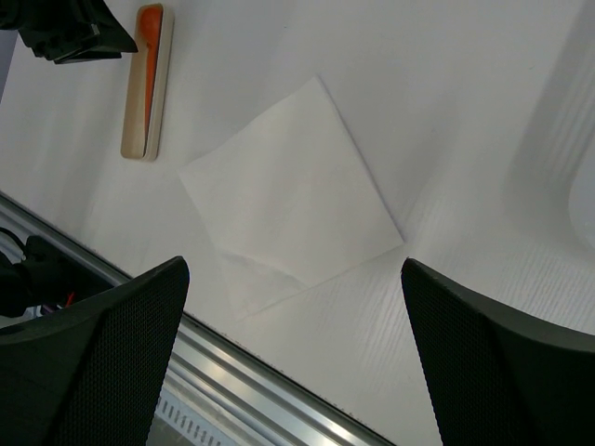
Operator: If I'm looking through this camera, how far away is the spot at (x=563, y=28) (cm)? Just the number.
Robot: 30.1
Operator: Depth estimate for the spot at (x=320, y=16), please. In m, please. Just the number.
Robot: 0.389
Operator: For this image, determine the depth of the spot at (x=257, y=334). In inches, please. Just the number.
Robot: 16.2
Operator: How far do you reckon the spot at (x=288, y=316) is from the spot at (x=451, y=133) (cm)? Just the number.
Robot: 24.7
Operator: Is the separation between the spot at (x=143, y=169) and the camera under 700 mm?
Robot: yes
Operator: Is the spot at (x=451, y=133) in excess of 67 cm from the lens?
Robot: no
